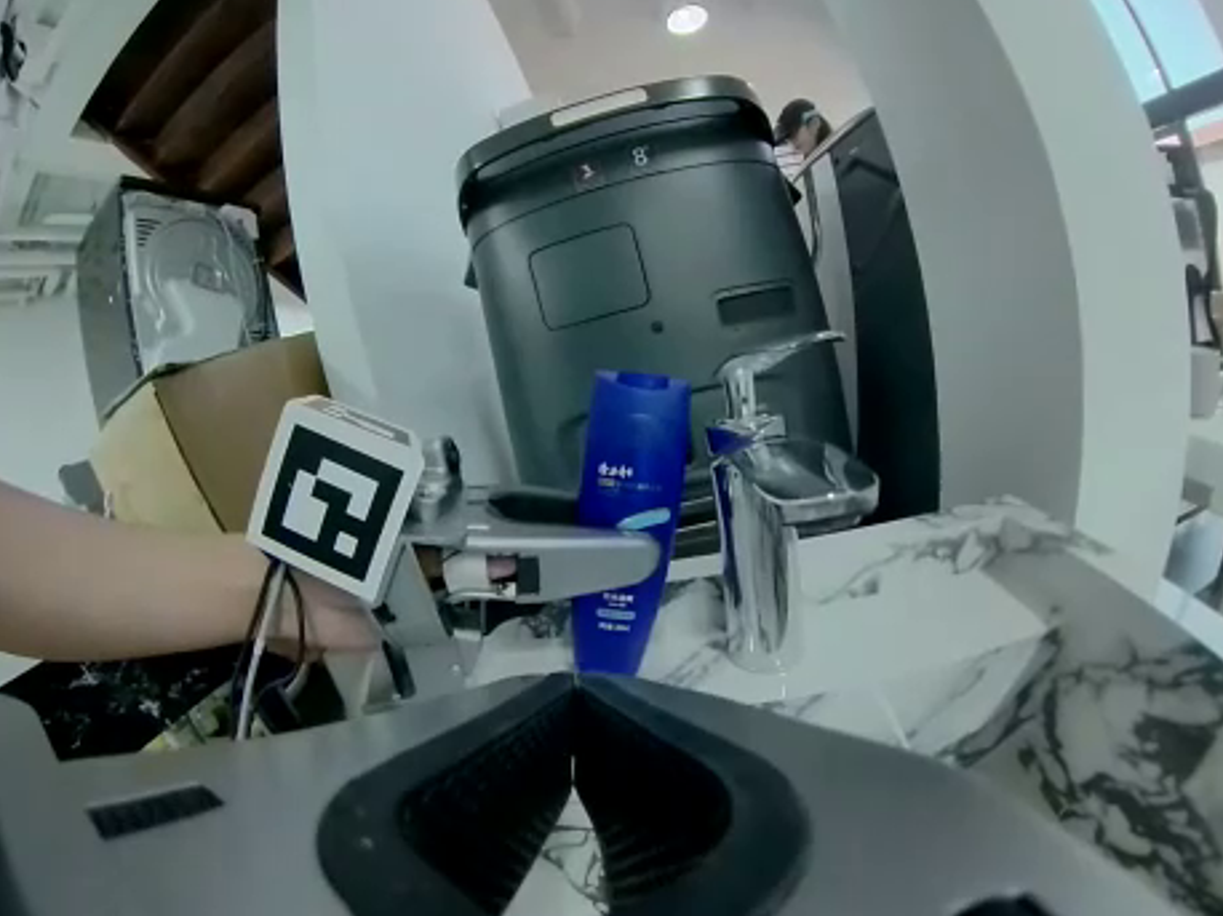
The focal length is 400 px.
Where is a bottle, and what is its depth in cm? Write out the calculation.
Location: (634, 508)
Edges: (580, 518), (673, 529)
Apparent span = √((673 − 580)² + (529 − 518)²) = 94 px
Real span ≈ 4.6 cm
Depth = focal length × real span / apparent span = 400 × 4.6 / 94 = 19.6 cm
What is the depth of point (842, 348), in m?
0.746
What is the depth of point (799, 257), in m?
0.509
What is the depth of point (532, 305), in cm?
56.5
